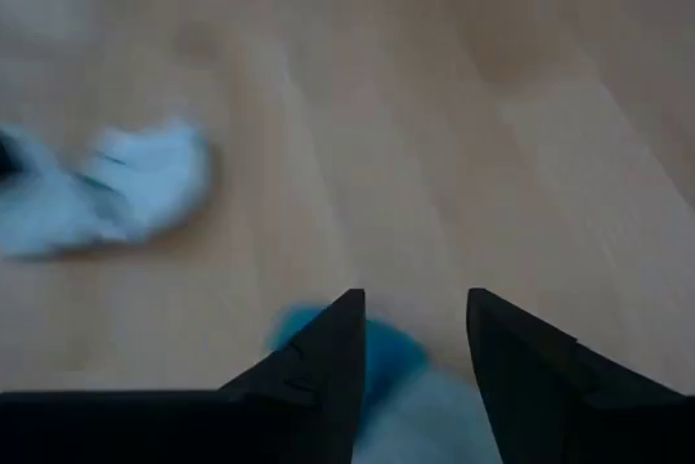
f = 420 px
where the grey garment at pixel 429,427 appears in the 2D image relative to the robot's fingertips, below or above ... Below.
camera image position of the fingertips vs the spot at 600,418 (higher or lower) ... Higher.
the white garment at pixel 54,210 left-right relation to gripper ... Left.
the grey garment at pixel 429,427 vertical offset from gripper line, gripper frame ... Down 66 millimetres.
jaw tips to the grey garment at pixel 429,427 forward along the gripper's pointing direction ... 25 millimetres.
